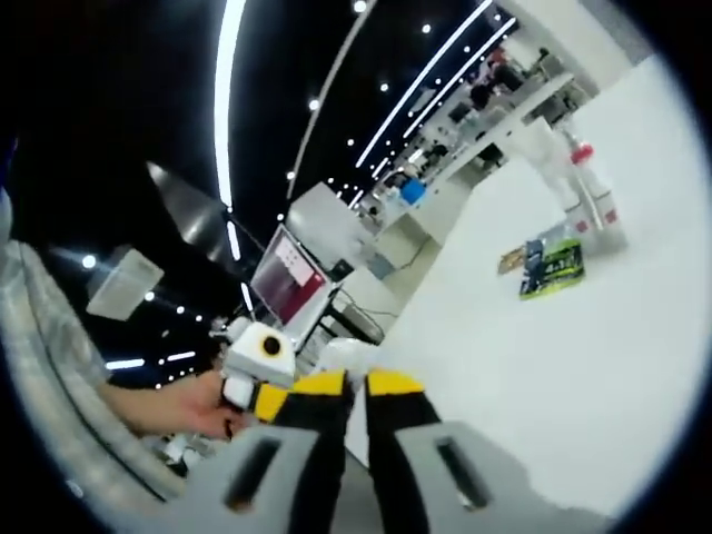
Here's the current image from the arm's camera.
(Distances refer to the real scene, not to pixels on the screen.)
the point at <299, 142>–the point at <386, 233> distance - 210 centimetres.
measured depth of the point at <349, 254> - 464 centimetres.
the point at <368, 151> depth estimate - 512 centimetres.
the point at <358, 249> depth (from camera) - 469 centimetres.
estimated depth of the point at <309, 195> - 487 centimetres.
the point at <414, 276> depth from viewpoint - 315 centimetres.
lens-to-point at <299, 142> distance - 338 centimetres.
